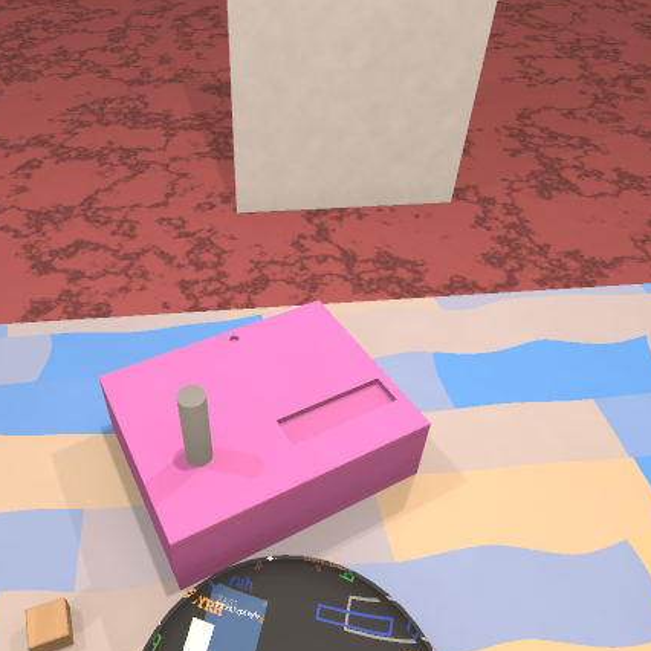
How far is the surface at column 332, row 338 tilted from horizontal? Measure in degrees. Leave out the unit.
0
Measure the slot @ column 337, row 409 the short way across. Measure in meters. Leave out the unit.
0.022
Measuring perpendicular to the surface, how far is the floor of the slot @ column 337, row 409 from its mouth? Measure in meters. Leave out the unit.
0.005
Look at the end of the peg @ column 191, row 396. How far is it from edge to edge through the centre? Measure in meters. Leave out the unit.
0.016
